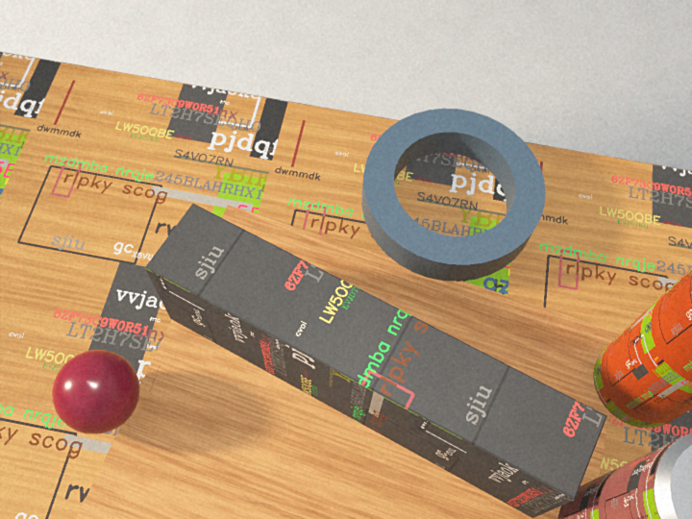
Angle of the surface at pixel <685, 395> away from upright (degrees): 0
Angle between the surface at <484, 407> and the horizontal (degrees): 0
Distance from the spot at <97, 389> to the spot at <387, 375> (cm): 14.9
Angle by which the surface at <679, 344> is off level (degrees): 90
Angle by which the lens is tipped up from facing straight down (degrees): 26
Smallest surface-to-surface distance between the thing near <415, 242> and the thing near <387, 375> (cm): 5.6
